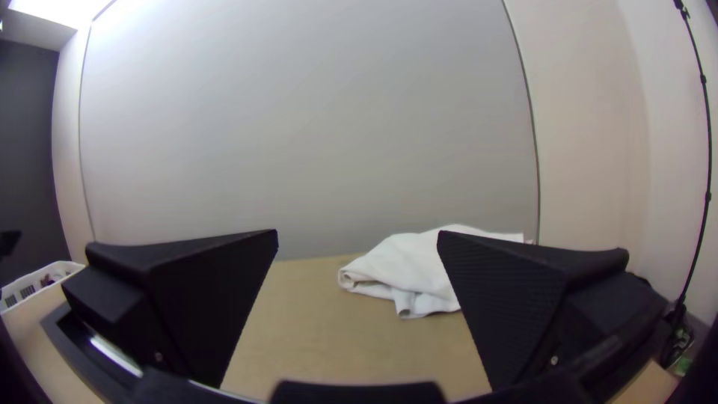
closer to viewer the white cloth at [409, 271] vs the surface at [360, 367] ... The surface at [360, 367].
nearer to lens (the surface at [274, 141] / the surface at [352, 371]) ... The surface at [352, 371].
real distance the surface at [569, 212] to the white cloth at [409, 271] ... 73.6cm.
depth to the surface at [167, 23] ... 60.2cm.
viewer distance to the surface at [166, 74] ... 62.5cm.
the surface at [569, 212] distance from lens ... 68.1cm.
depth at the surface at [533, 234] ... 68.8cm.
